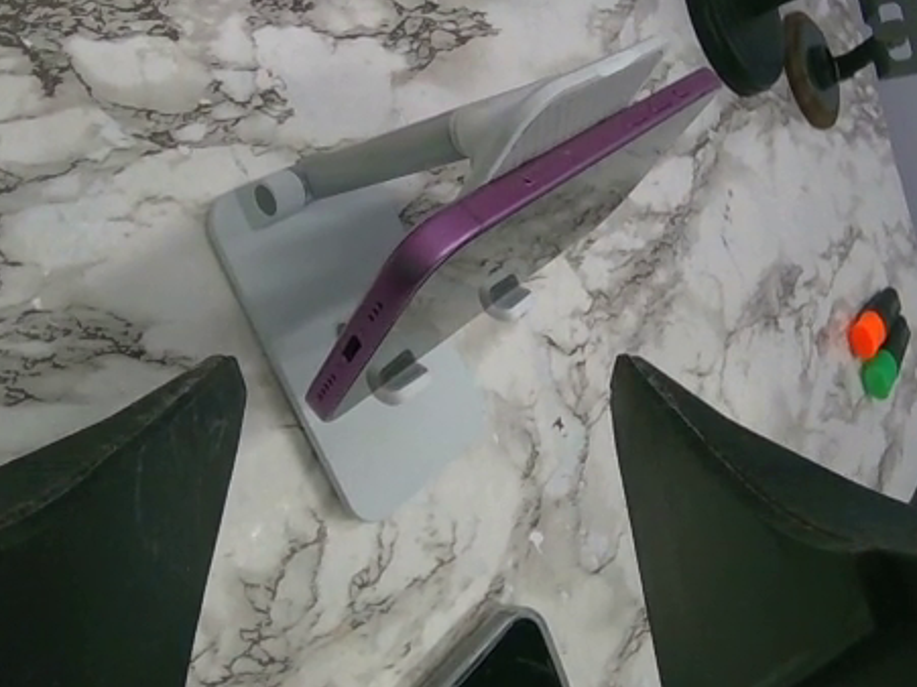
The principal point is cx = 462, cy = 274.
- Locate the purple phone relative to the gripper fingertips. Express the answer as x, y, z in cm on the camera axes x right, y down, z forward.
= 0.8, -2.3, 0.5
